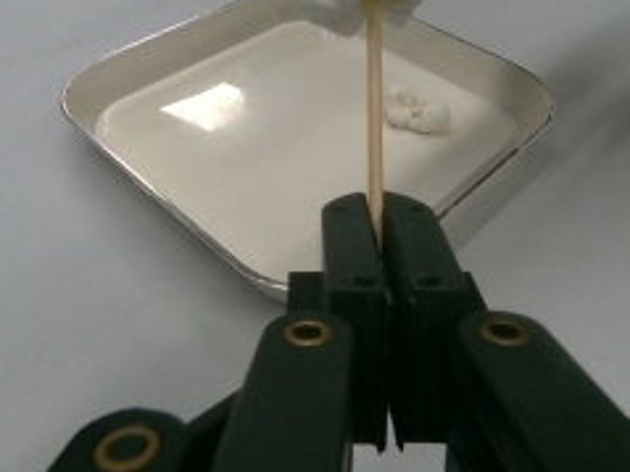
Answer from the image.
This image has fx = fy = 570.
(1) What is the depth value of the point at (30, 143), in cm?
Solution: The point at (30, 143) sits about 22.3 centimetres away.
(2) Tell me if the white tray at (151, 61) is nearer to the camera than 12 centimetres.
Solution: No
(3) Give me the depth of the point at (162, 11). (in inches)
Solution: The depth is 11.6 inches.
